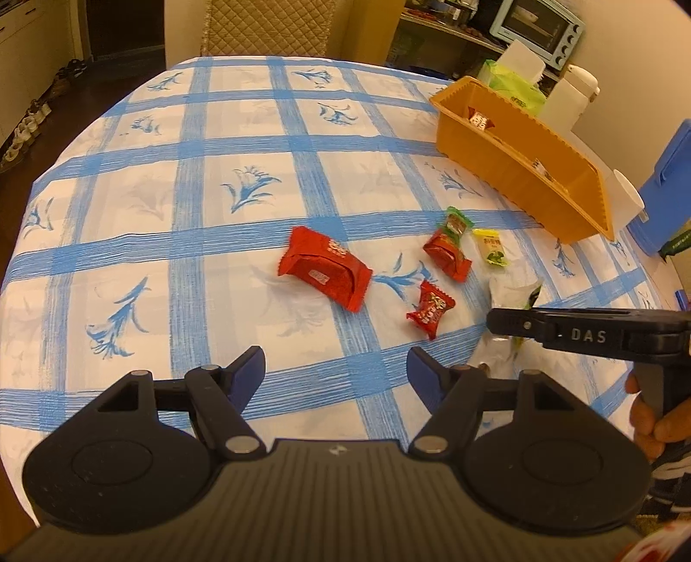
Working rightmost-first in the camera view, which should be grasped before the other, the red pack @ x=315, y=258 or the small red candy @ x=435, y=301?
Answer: the small red candy
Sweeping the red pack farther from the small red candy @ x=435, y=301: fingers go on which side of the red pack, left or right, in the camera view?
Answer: right
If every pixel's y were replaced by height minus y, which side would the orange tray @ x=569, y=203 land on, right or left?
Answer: right
